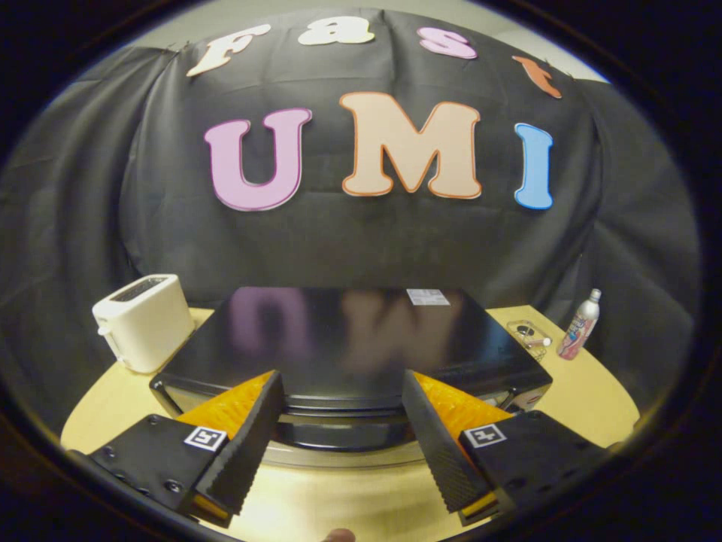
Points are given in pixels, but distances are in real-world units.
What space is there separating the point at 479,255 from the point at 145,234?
1.03 meters

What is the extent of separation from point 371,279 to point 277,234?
0.913ft

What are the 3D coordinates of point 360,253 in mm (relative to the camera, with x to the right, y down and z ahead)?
(-1, -51, 619)

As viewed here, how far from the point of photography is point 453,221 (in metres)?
0.59

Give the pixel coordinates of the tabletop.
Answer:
[581,391]

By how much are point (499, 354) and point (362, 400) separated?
13.8cm

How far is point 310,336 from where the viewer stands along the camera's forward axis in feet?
0.74

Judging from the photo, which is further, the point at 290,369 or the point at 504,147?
the point at 504,147

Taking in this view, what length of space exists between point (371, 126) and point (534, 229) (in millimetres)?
568

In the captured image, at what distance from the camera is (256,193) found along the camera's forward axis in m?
0.55

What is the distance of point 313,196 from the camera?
0.56 m

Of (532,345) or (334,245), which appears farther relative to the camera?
(334,245)

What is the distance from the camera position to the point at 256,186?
1.770ft

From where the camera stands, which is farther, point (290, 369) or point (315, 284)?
point (315, 284)

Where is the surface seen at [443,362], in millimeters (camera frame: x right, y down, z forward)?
(71, 88, 189)

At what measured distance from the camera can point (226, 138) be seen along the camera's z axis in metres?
0.48

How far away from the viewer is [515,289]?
0.69m

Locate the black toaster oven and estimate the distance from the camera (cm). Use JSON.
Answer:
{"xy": [349, 342], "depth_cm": 22.0}

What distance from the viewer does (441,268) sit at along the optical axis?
643mm
